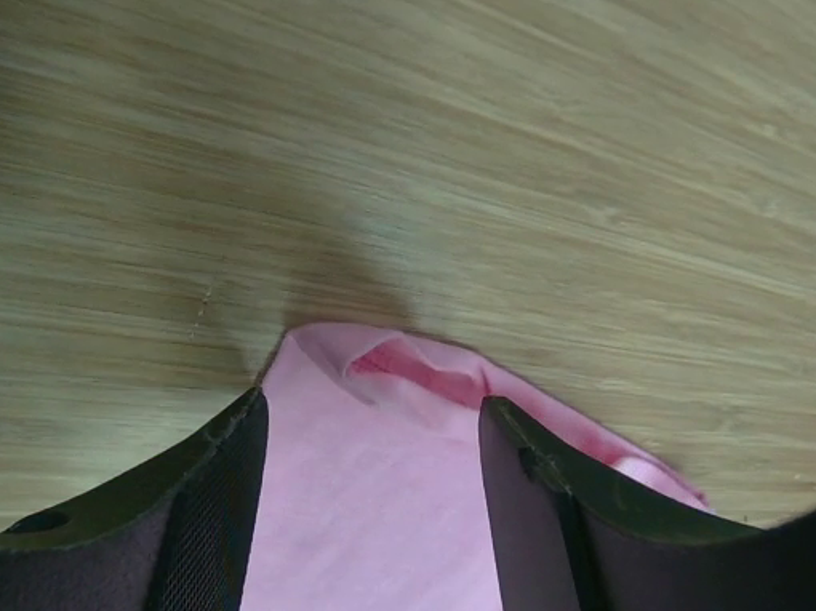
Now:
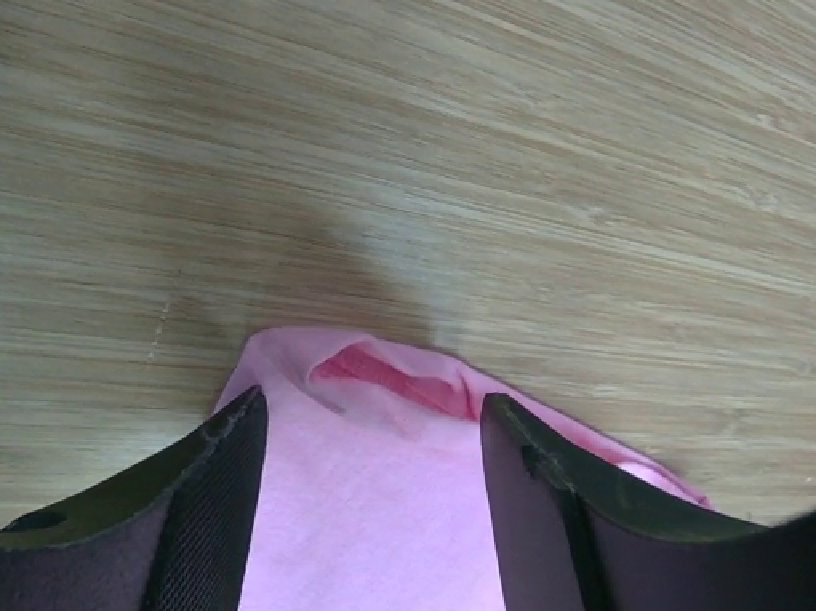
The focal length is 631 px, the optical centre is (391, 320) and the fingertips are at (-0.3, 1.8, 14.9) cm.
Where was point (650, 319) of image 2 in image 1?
[656, 316]
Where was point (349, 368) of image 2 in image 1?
[380, 363]
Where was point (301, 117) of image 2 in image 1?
[344, 113]
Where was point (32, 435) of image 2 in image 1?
[75, 410]
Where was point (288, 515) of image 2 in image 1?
[314, 501]
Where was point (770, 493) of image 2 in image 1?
[761, 488]
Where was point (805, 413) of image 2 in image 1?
[797, 412]
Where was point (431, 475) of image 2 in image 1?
[449, 465]
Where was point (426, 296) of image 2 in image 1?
[452, 288]
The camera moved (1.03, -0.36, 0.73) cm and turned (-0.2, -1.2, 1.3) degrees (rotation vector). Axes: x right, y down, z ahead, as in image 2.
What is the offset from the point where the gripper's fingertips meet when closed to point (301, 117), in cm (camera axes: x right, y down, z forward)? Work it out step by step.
Match in image 1: (344, 113)
Lens distortion: small
With the camera's turn undone = (344, 113) rotated by (0.2, 1.2, -1.3) degrees = (353, 112)
Parallax in x = 353 - 301 = 52 px
Pixels from centre = 353 - 391 = -38 px
Depth = (focal length * move right - pixels from centre * move ahead) / parallax = (631 * 1.03 - (-38) * 0.73) / 52 = (649.93 - (-27.74)) / 52 = 677.67 / 52 = 13.0 cm
Right of the camera = (x - centre x) * depth / focal length = (301 - 391) * 13.0 / 631 = -1.9 cm
Down from the camera = (y - centre y) * depth / focal length = (117 - 320) * 13.0 / 631 = -4.2 cm
Offset = (right, down, depth) - fingertips = (-1.9, -4.2, 13.0) - (-0.3, 1.8, 14.9) = (-1.6, -6.0, -1.9) cm
If I closed now, would that point be between the fingertips? no
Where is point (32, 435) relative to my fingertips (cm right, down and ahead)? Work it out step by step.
Match in image 1: (75, 410)
Lens distortion: small
With the camera's turn undone = (75, 410) rotated by (0.2, 1.2, -1.3) degrees = (94, 414)
Parallax in x = 94 - 32 = 62 px
Pixels from centre = 94 - 391 = -297 px
Depth = (focal length * move right - pixels from centre * move ahead) / parallax = (631 * 1.03 - (-297) * 0.73) / 62 = (649.93 - (-216.81)) / 62 = 866.74 / 62 = 14.0 cm
Right of the camera = (x - centre x) * depth / focal length = (32 - 391) * 14.0 / 631 = -8.0 cm
Down from the camera = (y - centre y) * depth / focal length = (435 - 320) * 14.0 / 631 = 2.6 cm
Offset = (right, down, depth) - fingertips = (-8.0, 2.6, 14.0) - (-0.3, 1.8, 14.9) = (-7.7, 0.8, -0.9) cm
If I closed now, would that point be between the fingertips? no
